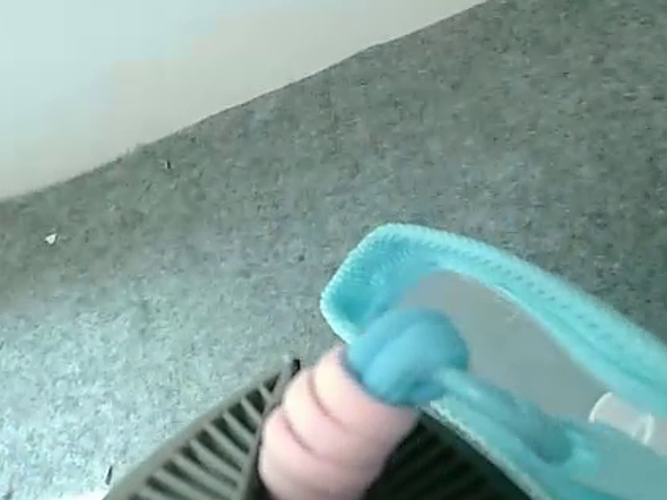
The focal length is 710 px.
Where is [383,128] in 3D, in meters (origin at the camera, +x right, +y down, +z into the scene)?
(0.028, -0.067, 0.396)

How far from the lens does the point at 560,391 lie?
31.4cm

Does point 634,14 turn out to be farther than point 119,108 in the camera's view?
No

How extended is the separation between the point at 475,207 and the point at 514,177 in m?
0.024

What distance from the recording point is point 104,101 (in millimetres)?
491

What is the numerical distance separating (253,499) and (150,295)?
1.113 feet

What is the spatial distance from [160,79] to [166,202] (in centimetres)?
8.7

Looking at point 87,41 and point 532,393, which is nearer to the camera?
point 532,393

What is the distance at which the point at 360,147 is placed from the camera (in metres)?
0.399

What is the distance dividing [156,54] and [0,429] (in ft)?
0.808

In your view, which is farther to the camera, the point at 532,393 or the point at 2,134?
the point at 2,134

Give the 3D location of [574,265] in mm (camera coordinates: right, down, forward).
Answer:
(113, 7, 328)

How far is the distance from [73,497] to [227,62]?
27.4 centimetres

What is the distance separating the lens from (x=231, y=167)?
0.437m

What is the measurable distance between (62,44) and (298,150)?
0.164 m

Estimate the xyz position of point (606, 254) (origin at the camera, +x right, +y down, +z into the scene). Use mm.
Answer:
(125, 2, 320)

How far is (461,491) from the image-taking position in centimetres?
9.3

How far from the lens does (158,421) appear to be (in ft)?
1.260

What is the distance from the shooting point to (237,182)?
0.430m

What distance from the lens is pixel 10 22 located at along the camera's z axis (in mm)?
436

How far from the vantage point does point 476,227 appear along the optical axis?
13.91 inches
